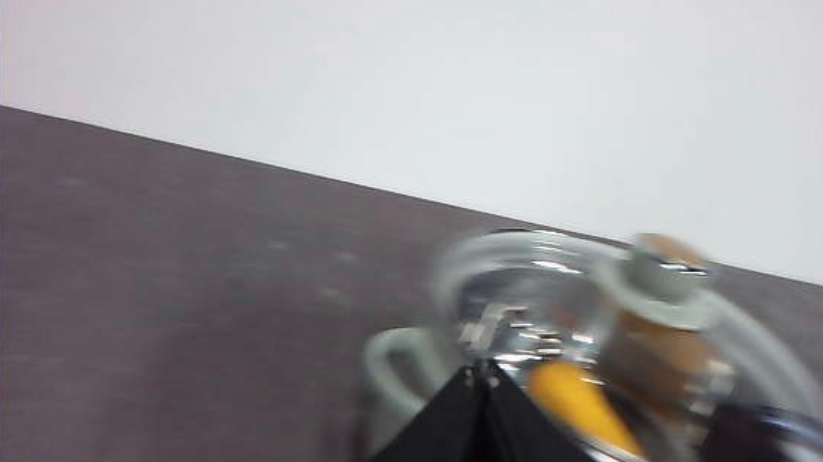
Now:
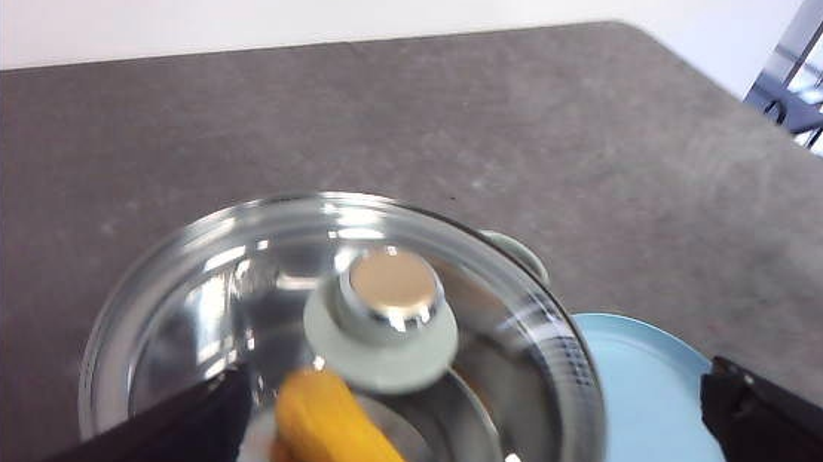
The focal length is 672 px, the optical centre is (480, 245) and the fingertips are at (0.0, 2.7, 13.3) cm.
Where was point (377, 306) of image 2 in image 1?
[666, 257]
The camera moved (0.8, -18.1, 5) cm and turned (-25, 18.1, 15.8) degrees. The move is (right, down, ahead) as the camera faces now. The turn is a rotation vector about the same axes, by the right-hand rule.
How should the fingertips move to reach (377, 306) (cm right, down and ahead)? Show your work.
Same point in image 1: (666, 257)
Lens distortion: small
Without the rotation = (666, 257) rotated by (25, -18.1, -15.8) degrees = (409, -74)
Shift in y = -74 - 306 = -380 px
Pixels from centre = -74 - 245 = -319 px
Depth = (focal length * move down - pixels from centre * move ahead) / shift = (672 * (-18.1) - (-319) * 5) / (-380) = (-12163.2 - (-1595)) / (-380) = -10568.2 / (-380) = 27.8 cm
Right of the camera = (x - centre x) * depth / focal length = (377 - 480) * 27.8 / 672 = -4.3 cm
Down from the camera = (y - centre y) * depth / focal length = (306 - 245) * 27.8 / 672 = 2.5 cm
From the fingertips = (right, down, depth) - fingertips = (-4.3, 2.5, 27.8) - (0.0, 2.7, 13.3) = (-4.3, -0.2, 14.5) cm
Between the fingers? no
